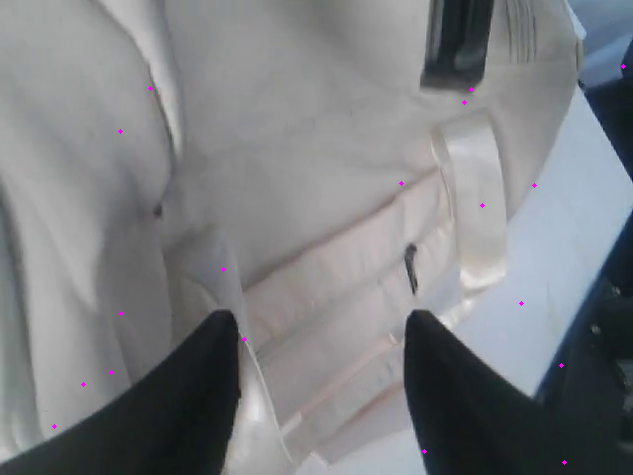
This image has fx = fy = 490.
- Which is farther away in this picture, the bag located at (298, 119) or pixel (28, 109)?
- the bag located at (298, 119)
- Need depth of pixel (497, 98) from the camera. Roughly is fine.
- 37 cm
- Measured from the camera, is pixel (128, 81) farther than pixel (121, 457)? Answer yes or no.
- yes
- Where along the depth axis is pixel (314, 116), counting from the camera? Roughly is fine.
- 30 cm
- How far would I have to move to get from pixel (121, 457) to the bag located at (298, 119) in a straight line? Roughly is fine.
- 25 cm
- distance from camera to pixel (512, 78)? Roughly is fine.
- 38 cm
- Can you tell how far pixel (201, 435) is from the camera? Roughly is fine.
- 9 cm
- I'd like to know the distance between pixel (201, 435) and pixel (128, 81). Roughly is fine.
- 16 cm
